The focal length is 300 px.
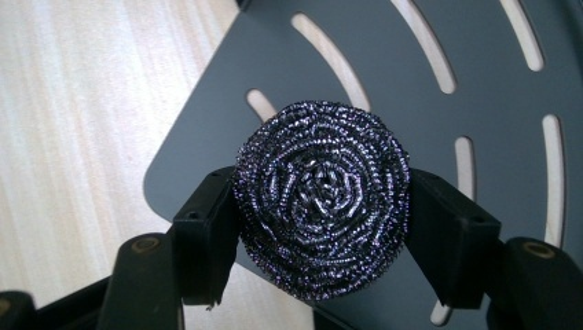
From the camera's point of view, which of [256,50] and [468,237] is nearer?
[468,237]

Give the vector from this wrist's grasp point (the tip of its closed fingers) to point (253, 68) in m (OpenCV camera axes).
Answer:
(-0.026, -0.053, 0.025)

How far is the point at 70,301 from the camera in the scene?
6.1cm

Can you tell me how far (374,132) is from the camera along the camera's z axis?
0.078 meters

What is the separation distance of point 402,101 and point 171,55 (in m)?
0.110

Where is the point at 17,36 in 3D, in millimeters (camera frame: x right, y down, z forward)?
(-131, -62, 143)

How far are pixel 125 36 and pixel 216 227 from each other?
0.392 feet

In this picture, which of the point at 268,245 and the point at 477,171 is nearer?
the point at 268,245

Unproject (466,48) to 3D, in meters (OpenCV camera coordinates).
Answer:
(0.081, -0.054, 0.136)

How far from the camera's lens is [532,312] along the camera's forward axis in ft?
0.167

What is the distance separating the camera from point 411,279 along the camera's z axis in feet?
0.451

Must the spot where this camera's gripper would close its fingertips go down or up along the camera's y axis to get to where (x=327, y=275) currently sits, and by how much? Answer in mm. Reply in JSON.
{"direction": "down", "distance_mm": 19}

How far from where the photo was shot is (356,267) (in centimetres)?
7.5

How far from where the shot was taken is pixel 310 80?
13.7 cm

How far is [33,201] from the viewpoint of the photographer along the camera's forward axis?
0.144 meters

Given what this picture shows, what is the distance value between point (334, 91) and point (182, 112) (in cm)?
7.2

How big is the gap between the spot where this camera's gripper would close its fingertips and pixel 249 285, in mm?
63

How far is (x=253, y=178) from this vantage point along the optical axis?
0.078m

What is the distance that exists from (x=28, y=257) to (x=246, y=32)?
152mm

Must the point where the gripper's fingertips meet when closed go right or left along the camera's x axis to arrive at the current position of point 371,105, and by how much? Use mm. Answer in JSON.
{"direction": "right", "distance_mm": 29}

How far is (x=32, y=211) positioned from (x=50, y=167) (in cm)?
2.3

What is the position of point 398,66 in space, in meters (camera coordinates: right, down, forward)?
(0.050, -0.046, 0.137)

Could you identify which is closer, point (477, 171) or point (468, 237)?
point (468, 237)

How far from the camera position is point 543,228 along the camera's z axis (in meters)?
0.136
